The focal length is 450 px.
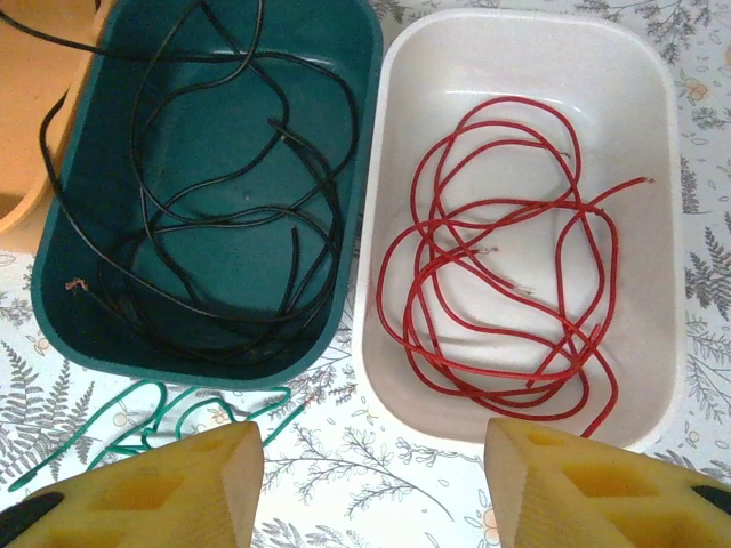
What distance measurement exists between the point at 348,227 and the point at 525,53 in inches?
6.53

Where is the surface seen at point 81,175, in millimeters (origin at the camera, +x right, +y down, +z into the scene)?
(-161, -55, 248)

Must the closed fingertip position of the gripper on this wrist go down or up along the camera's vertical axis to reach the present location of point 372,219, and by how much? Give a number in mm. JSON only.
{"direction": "up", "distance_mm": 63}

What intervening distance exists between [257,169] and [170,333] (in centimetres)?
12.3

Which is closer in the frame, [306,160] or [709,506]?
[709,506]

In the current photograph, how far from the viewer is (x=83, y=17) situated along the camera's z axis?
0.33 metres

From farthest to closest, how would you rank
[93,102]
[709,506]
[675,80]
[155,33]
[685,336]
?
[675,80] → [155,33] → [93,102] → [685,336] → [709,506]

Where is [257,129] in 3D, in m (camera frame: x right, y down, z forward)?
(-0.078, -0.101, 0.311)

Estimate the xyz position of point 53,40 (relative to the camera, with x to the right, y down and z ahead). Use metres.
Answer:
(-0.202, -0.149, 0.282)

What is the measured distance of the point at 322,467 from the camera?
269 millimetres

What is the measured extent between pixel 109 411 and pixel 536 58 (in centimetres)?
35.1

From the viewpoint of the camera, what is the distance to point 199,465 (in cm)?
7.2

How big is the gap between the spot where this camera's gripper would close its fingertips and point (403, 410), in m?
0.14

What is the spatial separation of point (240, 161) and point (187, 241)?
6.5 centimetres

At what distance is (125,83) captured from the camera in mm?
272

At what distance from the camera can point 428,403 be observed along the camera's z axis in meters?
0.26

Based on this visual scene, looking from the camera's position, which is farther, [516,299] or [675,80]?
[675,80]

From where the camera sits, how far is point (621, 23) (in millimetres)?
327

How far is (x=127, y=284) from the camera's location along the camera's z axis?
285 millimetres

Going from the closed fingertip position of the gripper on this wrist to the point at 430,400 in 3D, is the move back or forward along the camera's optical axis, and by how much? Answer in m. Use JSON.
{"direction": "forward", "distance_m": 0.169}

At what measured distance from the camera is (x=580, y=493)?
6.2 centimetres

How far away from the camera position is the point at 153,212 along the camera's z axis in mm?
299

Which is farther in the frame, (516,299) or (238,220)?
(238,220)

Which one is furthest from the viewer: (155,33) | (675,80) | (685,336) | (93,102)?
(675,80)

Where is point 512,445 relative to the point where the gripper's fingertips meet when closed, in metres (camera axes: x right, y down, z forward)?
(0.024, -0.005, -0.015)

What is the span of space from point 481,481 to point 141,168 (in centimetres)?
29.5

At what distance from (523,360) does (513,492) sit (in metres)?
0.21
